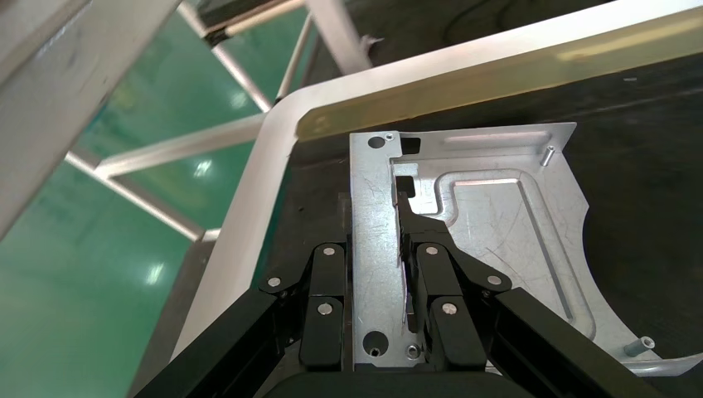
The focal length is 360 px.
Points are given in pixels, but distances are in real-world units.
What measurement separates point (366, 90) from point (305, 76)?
0.880 m

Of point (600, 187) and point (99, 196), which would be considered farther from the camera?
point (99, 196)

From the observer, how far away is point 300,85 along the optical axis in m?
1.156

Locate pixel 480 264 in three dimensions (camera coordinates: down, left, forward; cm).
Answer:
(1.9, -4.1, 11.5)

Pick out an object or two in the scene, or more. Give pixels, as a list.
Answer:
- silver bracket (464, 225)

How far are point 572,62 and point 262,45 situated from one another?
1.061 metres

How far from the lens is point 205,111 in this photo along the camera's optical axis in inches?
43.48

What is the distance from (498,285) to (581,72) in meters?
0.205

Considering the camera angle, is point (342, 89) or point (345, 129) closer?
point (345, 129)

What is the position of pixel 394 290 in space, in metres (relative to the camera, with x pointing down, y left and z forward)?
(0.030, -0.014, 0.125)

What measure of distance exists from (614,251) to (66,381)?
99.5cm

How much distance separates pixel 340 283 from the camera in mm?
104

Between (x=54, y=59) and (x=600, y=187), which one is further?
(x=600, y=187)

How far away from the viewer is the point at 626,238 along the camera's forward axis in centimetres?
17.2

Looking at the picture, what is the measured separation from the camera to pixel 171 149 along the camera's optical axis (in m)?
0.664

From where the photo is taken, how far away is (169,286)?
97.1 cm

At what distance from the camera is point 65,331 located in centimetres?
75.3

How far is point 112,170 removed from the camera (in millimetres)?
743
